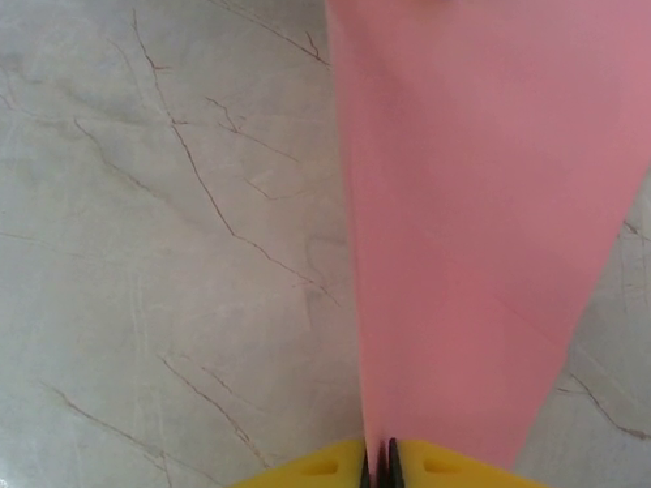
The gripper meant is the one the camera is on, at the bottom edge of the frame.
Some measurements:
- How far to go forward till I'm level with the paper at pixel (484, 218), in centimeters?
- Close to 5.6 centimeters.
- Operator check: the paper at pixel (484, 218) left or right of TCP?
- The answer is right.
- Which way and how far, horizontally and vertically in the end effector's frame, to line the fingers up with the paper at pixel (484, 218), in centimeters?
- It's 2.7 centimeters right and 2.7 centimeters up.
